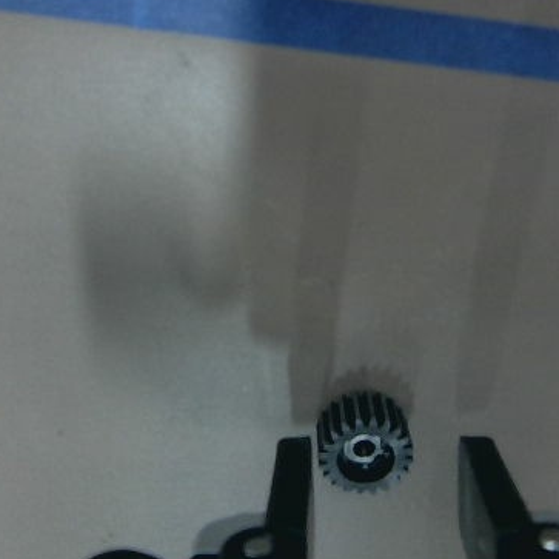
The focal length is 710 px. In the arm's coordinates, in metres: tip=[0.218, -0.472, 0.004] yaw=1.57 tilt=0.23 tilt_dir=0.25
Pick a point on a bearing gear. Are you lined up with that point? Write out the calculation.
Bearing gear: pixel (364, 445)
Where the gripper would land: (383, 473)
Gap right in the image ≈ -0.004 m
Gap up in the image ≈ 0.005 m
Image right, in the arm's axes = (cos(yaw), sin(yaw)) = (cos(1.57), sin(1.57)) = (0.001, 1.000)
Image up, in the arm's axes = (-sin(yaw), cos(yaw)) = (-1.000, 0.001)
Move = gap right · image right + gap up · image up = -0.004 · (0.001, 1.000) + 0.005 · (-1.000, 0.001) = (-0.005, -0.004) m
Target = tip + move = (0.218, -0.472) + (-0.005, -0.004) = (0.213, -0.476) m
Length of the move = √((-0.005)² + (-0.004)²) = 0.006 m
Lined up (within 0.02 m)? 0.006 < 0.02, so yes
